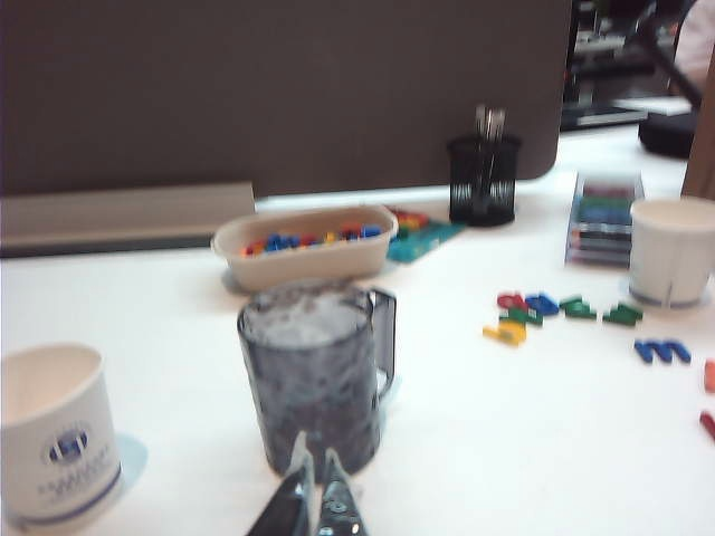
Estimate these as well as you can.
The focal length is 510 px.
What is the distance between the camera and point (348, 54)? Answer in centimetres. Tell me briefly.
About 63.5 centimetres.

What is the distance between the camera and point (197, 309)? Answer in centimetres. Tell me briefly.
About 48.6 centimetres.

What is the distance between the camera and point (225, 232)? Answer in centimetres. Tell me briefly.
About 53.7 centimetres.

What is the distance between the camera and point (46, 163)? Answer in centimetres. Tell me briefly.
About 70.0 centimetres.

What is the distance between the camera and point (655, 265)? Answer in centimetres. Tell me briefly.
About 40.9 centimetres.

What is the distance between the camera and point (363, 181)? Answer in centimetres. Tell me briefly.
About 71.1 centimetres.

